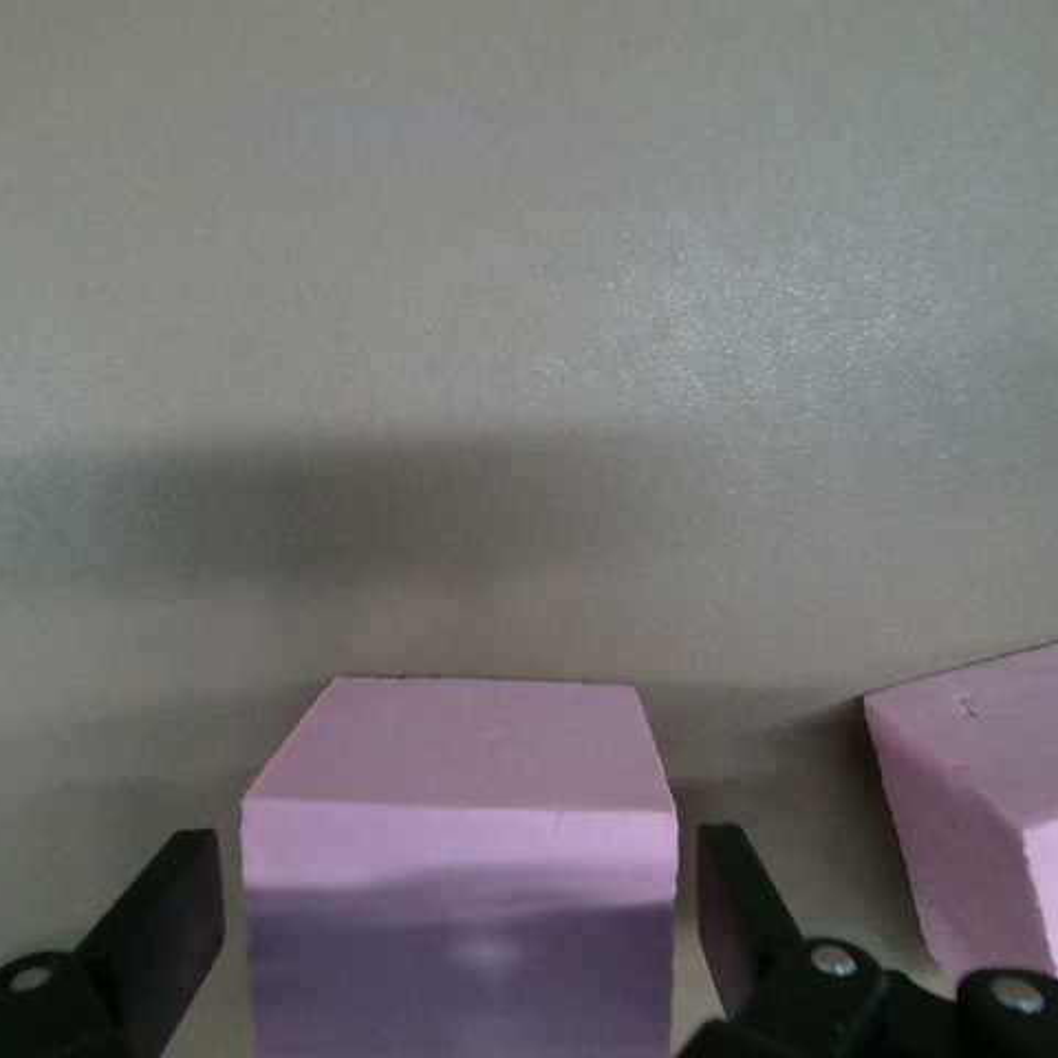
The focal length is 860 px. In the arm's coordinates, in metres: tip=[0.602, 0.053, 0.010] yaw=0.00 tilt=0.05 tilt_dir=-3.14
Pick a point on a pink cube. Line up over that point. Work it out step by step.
Pink cube: at (459, 871)
Where the gripper would land: (460, 843)
Offset right in the picture ~ 0.005 m
Offset up in the picture ~ 0.017 m (measured parallel to the ground, though from here the point appears below the landing spot)
Picture right, in the arm's axes = (cos(yaw), sin(yaw)) = (cos(0.00), sin(0.00)) = (1.000, 0.000)
Picture up, in the arm's axes = (-sin(yaw), cos(yaw)) = (0.000, 1.000)
Move = offset right * picture right + offset up * picture up = 0.005 * (1.000, 0.000) + 0.017 * (0.000, 1.000) = (0.005, 0.017) m
Goal = tip + move = (0.602, 0.053) + (0.005, 0.017) = (0.607, 0.070) m
Distance to move = sqrt(0.005**2 + 0.017**2) = 0.018 m
Lined up before the move (within 0.02 m)? 0.018 < 0.02, so yes
